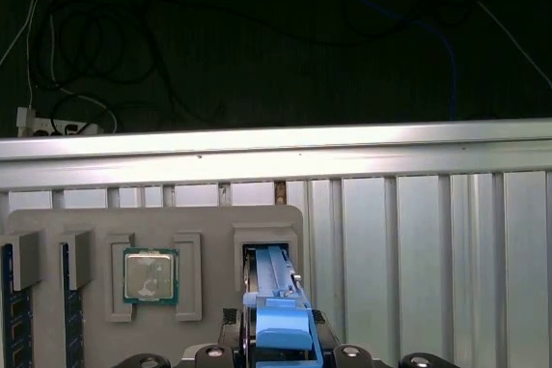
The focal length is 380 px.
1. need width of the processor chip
36 millimetres
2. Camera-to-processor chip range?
253 millimetres
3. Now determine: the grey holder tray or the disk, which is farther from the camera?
The grey holder tray
